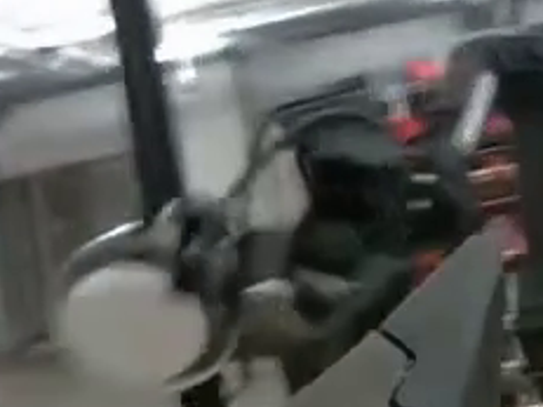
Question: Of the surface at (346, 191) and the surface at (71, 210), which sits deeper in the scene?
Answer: The surface at (71, 210)

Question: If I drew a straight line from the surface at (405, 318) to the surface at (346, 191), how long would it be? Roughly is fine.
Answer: Approx. 367 millimetres

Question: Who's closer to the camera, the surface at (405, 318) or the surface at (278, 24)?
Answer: The surface at (405, 318)

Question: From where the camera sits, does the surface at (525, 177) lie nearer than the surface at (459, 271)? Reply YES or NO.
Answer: NO

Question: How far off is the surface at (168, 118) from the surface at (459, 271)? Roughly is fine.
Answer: Approx. 702 millimetres

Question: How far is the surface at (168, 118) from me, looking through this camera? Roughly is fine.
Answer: Approx. 774 millimetres

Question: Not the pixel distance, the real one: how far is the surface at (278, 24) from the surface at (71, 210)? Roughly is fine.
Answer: Approx. 1700 millimetres

